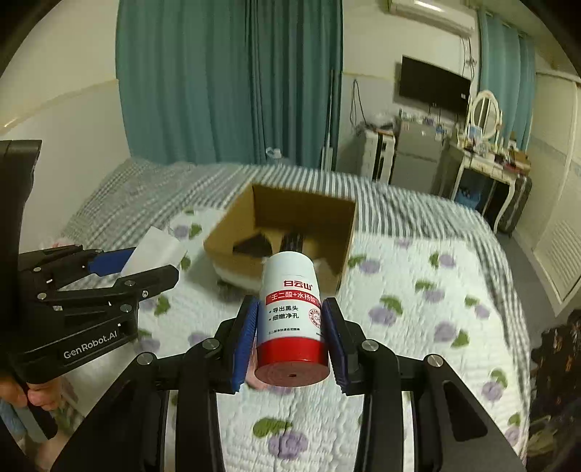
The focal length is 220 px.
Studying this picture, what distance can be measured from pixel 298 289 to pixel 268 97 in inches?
97.00

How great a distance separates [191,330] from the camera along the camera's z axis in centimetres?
33.3

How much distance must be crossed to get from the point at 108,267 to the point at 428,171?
2.172 meters

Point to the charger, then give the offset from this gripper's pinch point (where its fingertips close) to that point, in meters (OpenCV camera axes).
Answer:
[156, 251], offset (-0.103, -0.031, 0.022)

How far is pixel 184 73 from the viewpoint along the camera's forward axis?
3.400ft

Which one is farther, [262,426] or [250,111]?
[250,111]

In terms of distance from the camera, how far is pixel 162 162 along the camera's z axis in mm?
1194

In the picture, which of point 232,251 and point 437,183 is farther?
point 437,183

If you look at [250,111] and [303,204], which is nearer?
[303,204]

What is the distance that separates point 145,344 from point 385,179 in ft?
6.550

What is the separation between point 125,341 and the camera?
84 mm

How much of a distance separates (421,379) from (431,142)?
2064 millimetres

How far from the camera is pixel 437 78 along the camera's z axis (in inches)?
51.36

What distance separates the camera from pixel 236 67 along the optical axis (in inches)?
62.04

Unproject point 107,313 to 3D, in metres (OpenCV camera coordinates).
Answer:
(-0.089, 0.034, 0.079)

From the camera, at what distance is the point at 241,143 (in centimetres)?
207.7

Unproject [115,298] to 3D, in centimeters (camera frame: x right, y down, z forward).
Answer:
(-9.7, 3.1, 9.4)

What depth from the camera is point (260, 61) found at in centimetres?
174.3
